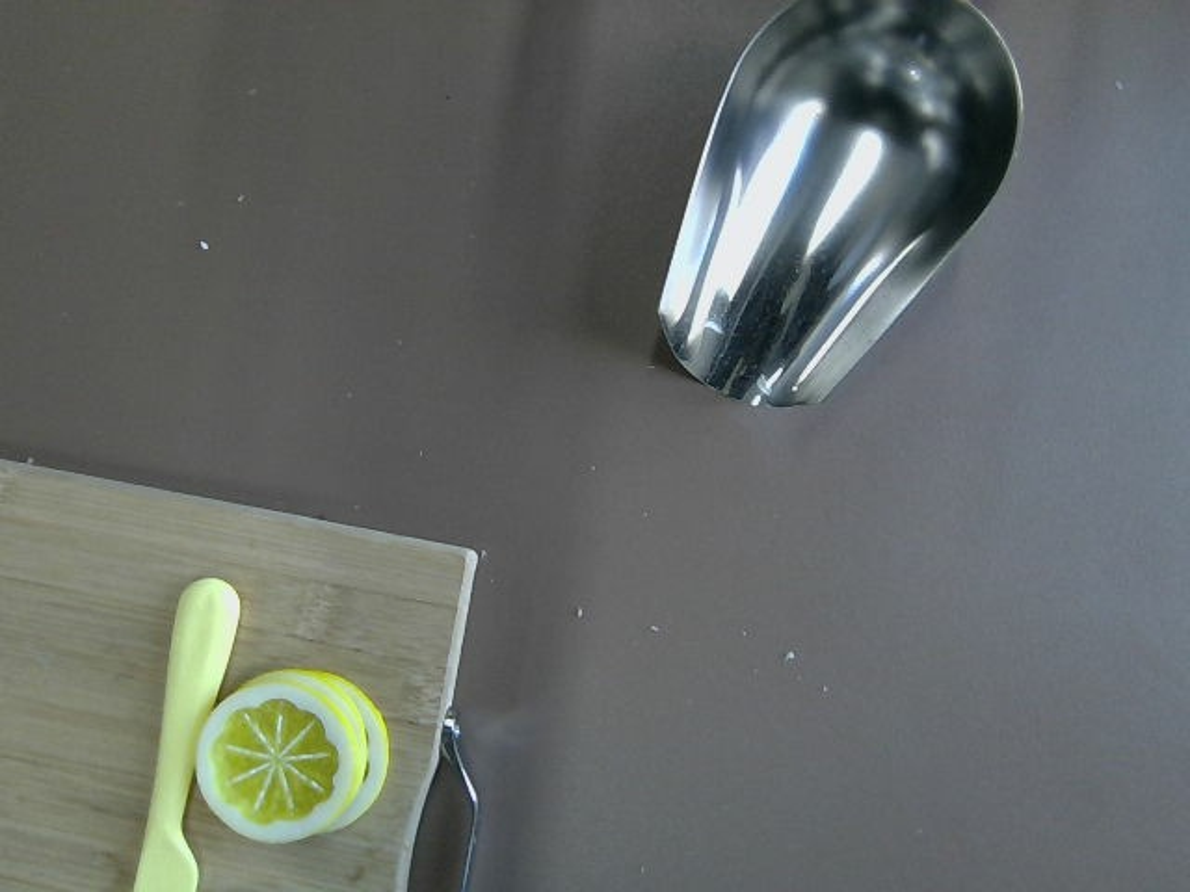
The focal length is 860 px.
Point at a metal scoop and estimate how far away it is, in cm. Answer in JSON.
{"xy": [858, 149], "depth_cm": 29.8}
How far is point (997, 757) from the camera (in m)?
0.319
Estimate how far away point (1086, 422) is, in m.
0.318
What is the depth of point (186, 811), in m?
0.315
